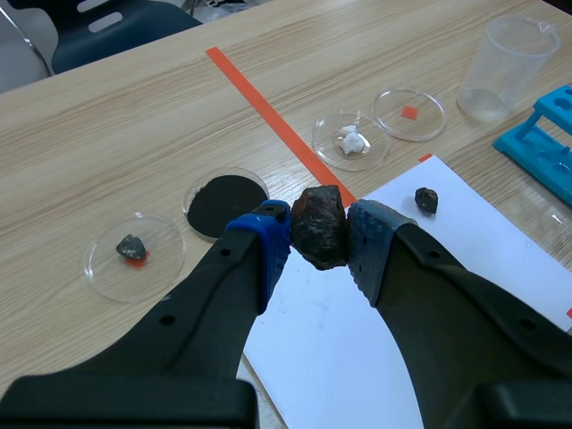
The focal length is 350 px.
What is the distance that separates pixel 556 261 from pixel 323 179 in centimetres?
24.6

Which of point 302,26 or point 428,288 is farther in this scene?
point 302,26

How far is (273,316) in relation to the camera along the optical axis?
30.9cm

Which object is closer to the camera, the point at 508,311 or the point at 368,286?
the point at 508,311

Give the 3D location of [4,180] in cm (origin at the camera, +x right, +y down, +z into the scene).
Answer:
(-31.4, -4.5, 38.2)

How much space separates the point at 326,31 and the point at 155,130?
12.13 inches

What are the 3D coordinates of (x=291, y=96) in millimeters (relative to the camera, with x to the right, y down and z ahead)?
(4, -162, 460)

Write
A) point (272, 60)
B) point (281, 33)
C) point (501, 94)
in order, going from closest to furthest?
point (501, 94)
point (272, 60)
point (281, 33)

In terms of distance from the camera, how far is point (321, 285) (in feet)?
1.07

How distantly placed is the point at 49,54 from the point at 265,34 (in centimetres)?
78.8

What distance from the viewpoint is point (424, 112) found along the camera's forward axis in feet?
1.47

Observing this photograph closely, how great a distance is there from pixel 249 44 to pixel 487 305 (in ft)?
1.75

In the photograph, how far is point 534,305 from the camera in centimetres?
32.0

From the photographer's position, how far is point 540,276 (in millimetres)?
334

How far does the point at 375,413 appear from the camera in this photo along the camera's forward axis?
0.27m

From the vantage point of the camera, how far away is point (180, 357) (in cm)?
6.9

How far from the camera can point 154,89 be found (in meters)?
0.46
